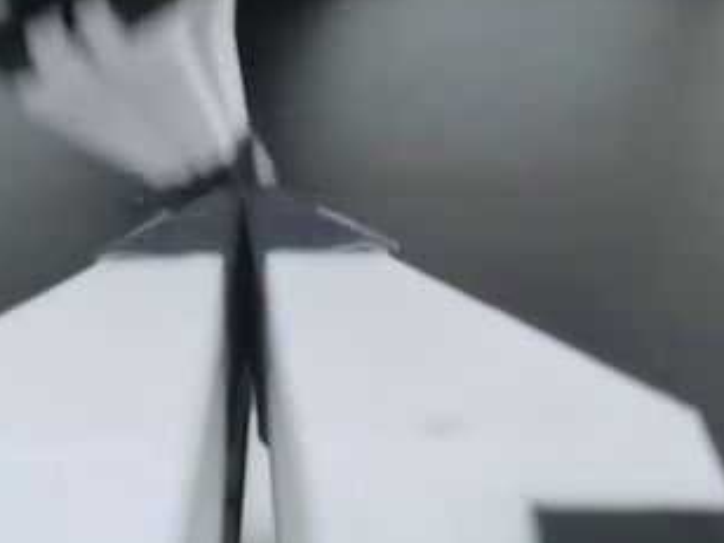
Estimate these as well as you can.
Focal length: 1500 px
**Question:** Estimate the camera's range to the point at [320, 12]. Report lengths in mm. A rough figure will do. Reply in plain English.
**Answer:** The range from the camera to the point at [320, 12] is 657 millimeters.

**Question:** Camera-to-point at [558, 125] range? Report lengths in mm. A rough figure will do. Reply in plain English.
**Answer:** The range from the camera to the point at [558, 125] is 607 millimeters.

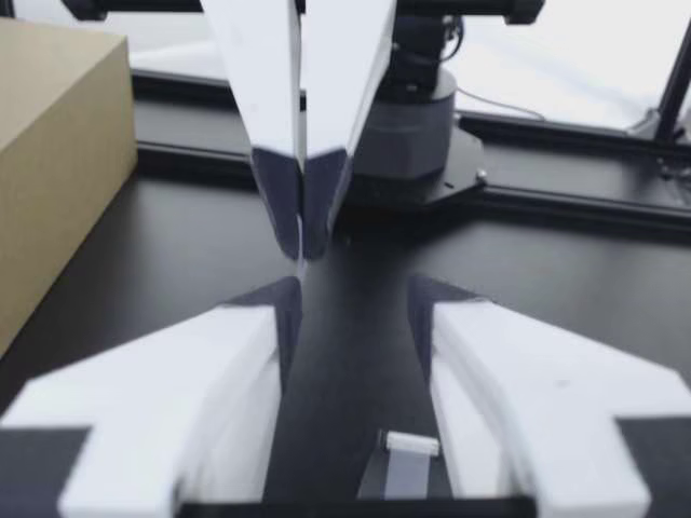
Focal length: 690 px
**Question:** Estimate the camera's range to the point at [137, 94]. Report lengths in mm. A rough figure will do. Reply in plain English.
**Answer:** The range from the camera to the point at [137, 94] is 744 millimeters.

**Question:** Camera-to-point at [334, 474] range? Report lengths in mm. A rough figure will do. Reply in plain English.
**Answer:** The range from the camera to the point at [334, 474] is 385 millimeters.

